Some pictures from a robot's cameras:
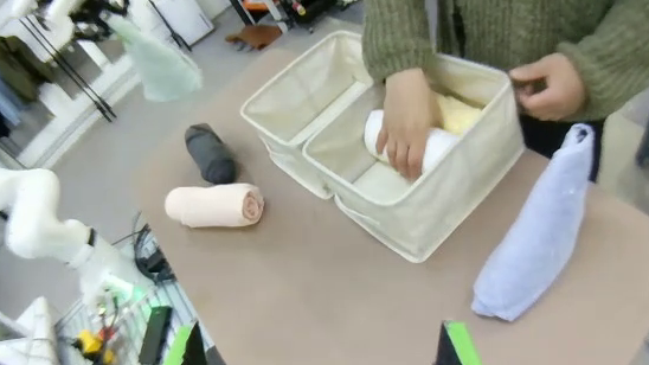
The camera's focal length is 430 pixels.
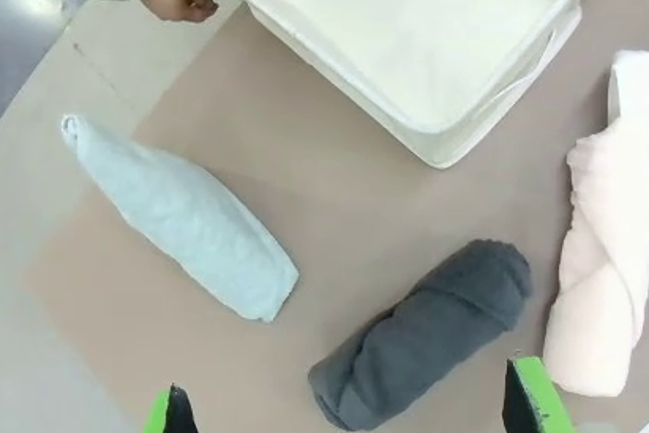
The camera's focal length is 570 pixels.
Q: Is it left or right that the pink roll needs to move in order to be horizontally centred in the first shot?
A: Right
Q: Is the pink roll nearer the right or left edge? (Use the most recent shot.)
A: Right
